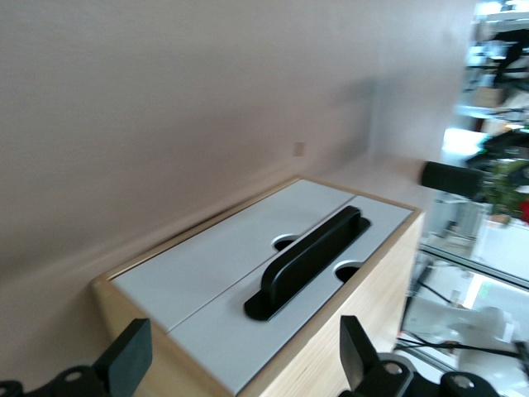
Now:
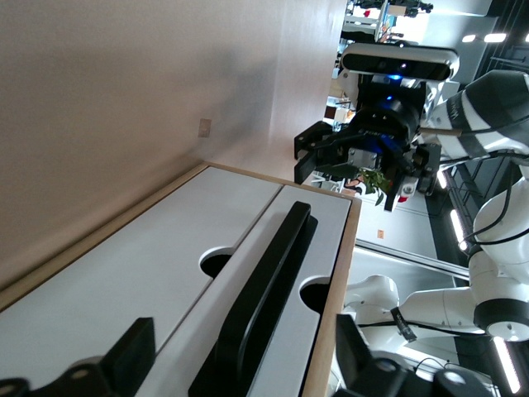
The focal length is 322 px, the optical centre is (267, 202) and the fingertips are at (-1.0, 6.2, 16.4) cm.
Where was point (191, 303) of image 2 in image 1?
[260, 263]
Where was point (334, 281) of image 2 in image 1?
[364, 266]
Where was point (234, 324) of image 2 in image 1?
[271, 270]
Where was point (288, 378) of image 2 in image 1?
[302, 312]
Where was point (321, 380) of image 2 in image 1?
[324, 317]
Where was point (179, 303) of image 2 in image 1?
[253, 263]
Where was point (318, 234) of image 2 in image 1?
[368, 233]
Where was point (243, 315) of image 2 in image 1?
[278, 266]
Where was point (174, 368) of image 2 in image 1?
[240, 293]
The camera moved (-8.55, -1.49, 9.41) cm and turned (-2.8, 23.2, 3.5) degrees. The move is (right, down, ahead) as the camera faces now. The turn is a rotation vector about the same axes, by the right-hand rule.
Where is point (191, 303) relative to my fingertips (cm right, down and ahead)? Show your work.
Same point in image 1: (260, 263)
Lens distortion: small
Corrected for the turn = (260, 263) rotated by (2.8, -23.2, -3.5) degrees = (125, 256)
Parallax in x = 125 - 191 = -66 px
Pixels from centre = 125 - 267 = -142 px
Depth = (focal length * move right - pixels from centre * move ahead) / parallax = (322 * (-8.55) - (-142) * 9.41) / (-66) = (-2753.1 - (-1336.22)) / (-66) = -1416.88 / (-66) = 21.5 cm
Right of the camera = (x - centre x) * depth / focal length = (191 - 267) * 21.5 / 322 = -5.1 cm
Down from the camera = (y - centre y) * depth / focal length = (303 - 202) * 21.5 / 322 = 6.7 cm
Offset = (right, down, depth) - fingertips = (-5.1, 6.7, 21.5) - (-1.0, 6.2, 16.4) = (-4.1, 0.5, 5.1) cm
Is that point where the fingertips would close? no
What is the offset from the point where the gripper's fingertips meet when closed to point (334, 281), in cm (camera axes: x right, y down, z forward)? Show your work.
Same point in image 1: (364, 266)
Lens distortion: small
Corrected for the turn = (364, 266) rotated by (2.8, -23.2, -3.5) degrees = (234, 246)
Parallax in x = 234 - 334 = -100 px
Pixels from centre = 234 - 267 = -33 px
Depth = (focal length * move right - pixels from centre * move ahead) / parallax = (322 * (-8.55) - (-33) * 9.41) / (-100) = (-2753.1 - (-310.53)) / (-100) = -2442.57 / (-100) = 24.4 cm
Right of the camera = (x - centre x) * depth / focal length = (334 - 267) * 24.4 / 322 = 5.1 cm
Down from the camera = (y - centre y) * depth / focal length = (281 - 202) * 24.4 / 322 = 6.0 cm
Offset = (right, down, depth) - fingertips = (5.1, 6.0, 24.4) - (-1.0, 6.2, 16.4) = (6.1, -0.2, 8.0) cm
Is that point where the fingertips would close? no
